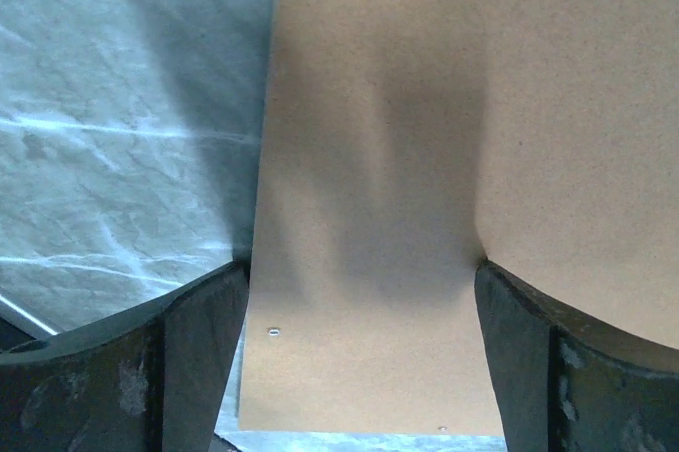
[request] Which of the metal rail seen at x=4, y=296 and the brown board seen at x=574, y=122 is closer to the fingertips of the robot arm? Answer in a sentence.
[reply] Weighing the metal rail seen at x=4, y=296 against the brown board seen at x=574, y=122, the one closer to the hand is the brown board.
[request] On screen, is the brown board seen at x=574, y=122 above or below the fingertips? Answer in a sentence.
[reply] In the photo, the brown board seen at x=574, y=122 is above the fingertips.
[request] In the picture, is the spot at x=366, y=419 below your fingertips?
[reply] Yes.
